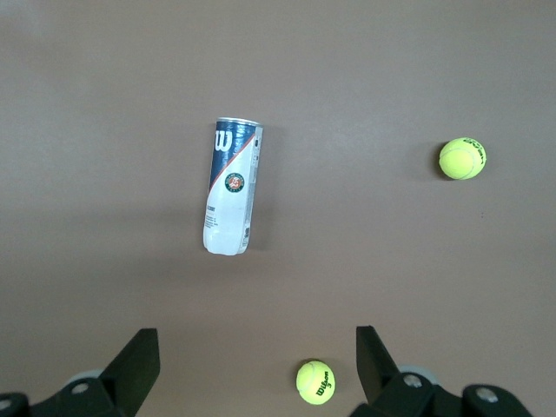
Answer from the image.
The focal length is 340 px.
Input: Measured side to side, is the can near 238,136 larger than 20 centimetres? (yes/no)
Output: no
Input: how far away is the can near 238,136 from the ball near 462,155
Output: about 34.1 centimetres
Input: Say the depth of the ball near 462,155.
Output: about 50.9 centimetres
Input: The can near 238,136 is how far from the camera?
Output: about 50.3 centimetres
